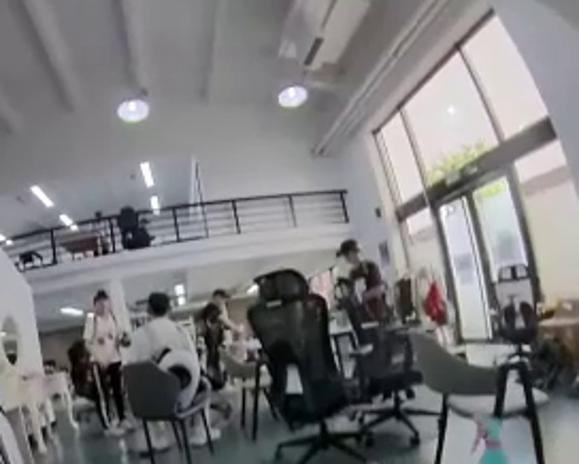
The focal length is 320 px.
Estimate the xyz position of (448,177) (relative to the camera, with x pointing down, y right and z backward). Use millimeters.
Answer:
(-1016, 2697, -5643)

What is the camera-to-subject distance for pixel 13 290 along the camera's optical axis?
3.163 meters

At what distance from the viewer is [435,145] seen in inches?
232.37

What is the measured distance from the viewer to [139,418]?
5.697ft

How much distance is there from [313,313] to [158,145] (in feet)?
21.263

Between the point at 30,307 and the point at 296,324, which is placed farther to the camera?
the point at 30,307

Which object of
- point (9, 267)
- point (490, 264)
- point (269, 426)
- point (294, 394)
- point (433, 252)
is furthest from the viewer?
point (433, 252)

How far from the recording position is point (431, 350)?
4.043 feet

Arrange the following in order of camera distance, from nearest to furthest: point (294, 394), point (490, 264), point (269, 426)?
point (294, 394), point (269, 426), point (490, 264)

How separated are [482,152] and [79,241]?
7545 mm

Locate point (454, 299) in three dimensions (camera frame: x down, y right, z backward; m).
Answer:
(1.045, 2.971, -5.574)

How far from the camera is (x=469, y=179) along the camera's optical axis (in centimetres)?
522.7

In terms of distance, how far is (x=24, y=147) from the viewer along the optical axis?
5864 mm

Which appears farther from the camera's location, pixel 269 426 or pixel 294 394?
pixel 269 426

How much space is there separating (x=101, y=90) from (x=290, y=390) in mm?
7275

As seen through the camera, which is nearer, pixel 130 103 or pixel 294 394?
pixel 294 394

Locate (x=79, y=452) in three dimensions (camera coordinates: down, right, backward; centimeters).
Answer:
(197.6, -195.4, -209.9)

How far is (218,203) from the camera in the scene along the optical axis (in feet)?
23.238

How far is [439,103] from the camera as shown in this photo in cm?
566.9

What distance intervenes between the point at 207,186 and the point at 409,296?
4746 millimetres

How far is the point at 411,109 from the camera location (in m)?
6.336

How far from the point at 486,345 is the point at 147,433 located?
5.234m

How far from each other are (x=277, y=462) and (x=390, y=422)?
3.262 feet
